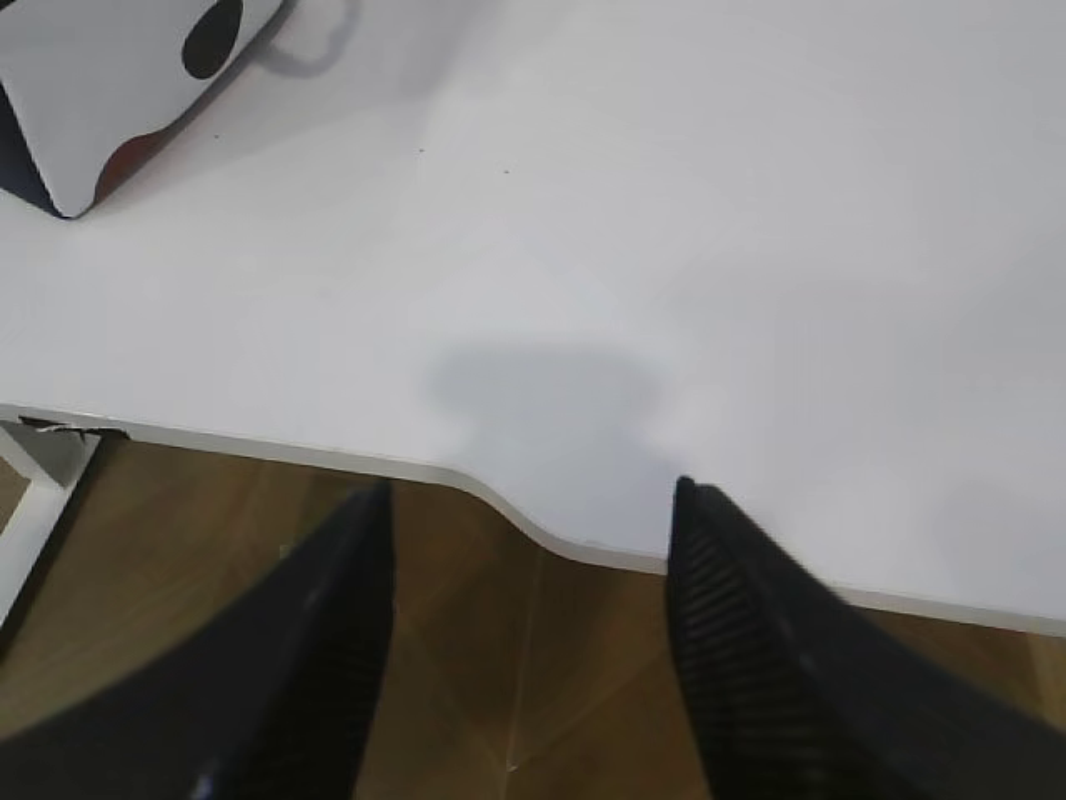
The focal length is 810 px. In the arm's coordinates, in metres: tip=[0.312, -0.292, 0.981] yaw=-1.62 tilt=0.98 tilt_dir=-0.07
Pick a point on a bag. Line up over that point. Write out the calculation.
Bag: pixel (97, 74)
Where the gripper would land: (502, 739)
Error right in the picture ≈ -0.187 m
Error up in the picture ≈ 0.273 m
Picture right, in the arm's axes = (cos(yaw), sin(yaw)) = (cos(-1.62), sin(-1.62)) = (-0.049, -0.999)
Picture up, in the arm's axes = (-sin(yaw), cos(yaw)) = (0.999, -0.049)
Move = error right × picture right + error up × picture up = -0.187 × (-0.049, -0.999) + 0.273 × (0.999, -0.049) = (0.282, 0.173) m
New position = tip + move = (0.312, -0.292) + (0.282, 0.173) = (0.594, -0.119) m
Length of the move = √(0.282² + 0.173²) = 0.331 m
Lined up to begin with (within 0.02 m)? 0.331 ≥ 0.02, so no
